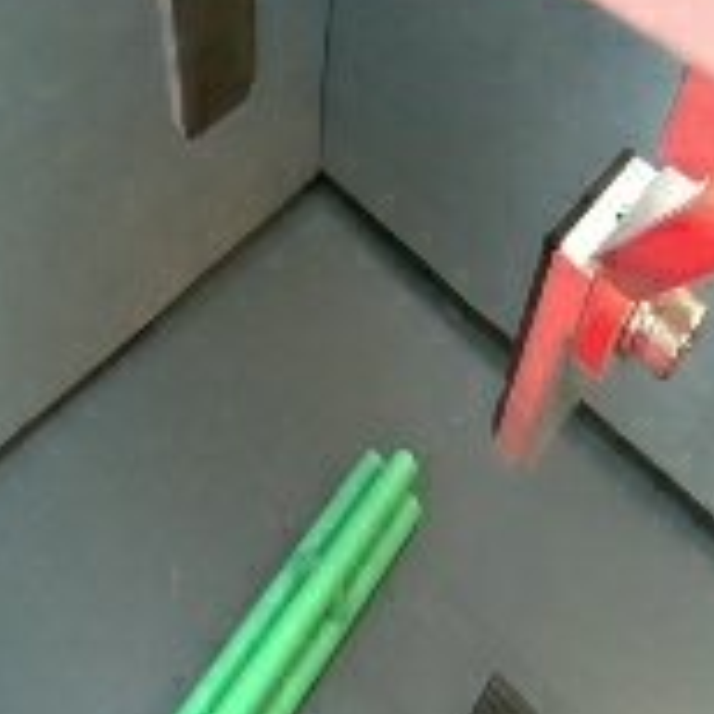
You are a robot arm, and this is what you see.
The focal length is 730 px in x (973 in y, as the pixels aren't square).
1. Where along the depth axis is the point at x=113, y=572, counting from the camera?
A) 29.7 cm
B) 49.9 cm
A
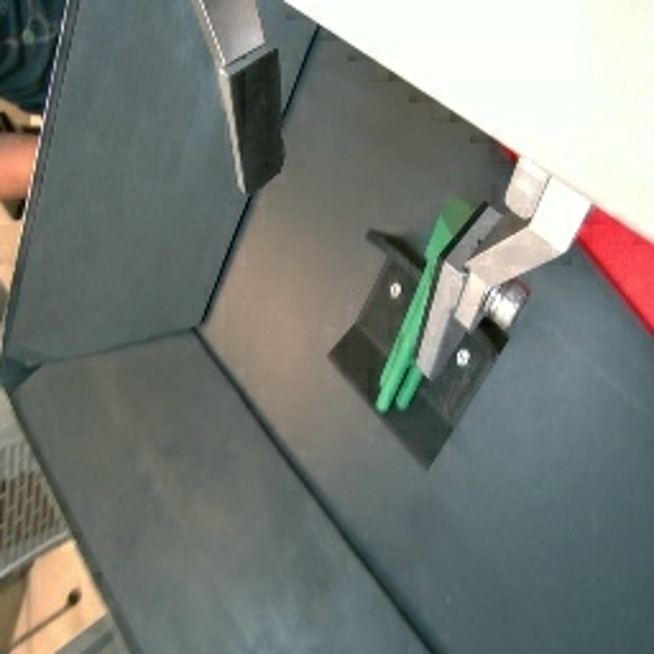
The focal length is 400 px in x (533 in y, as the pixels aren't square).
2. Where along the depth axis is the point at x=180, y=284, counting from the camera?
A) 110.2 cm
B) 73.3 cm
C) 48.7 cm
C
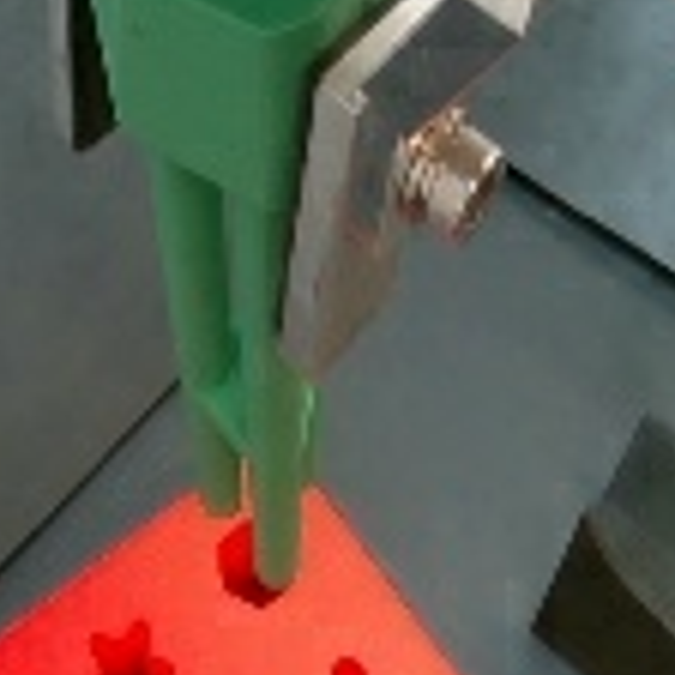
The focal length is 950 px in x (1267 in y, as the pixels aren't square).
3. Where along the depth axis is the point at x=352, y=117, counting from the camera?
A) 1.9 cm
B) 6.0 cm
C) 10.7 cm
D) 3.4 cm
C
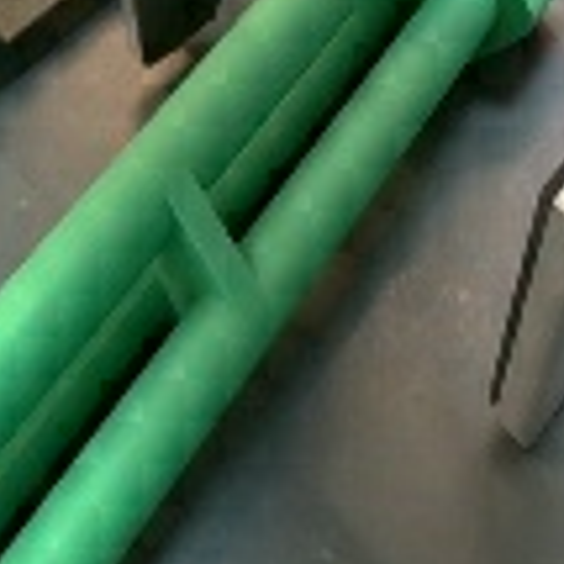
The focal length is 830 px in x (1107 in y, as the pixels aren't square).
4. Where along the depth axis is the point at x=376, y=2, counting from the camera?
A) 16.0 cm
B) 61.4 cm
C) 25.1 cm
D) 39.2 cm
A
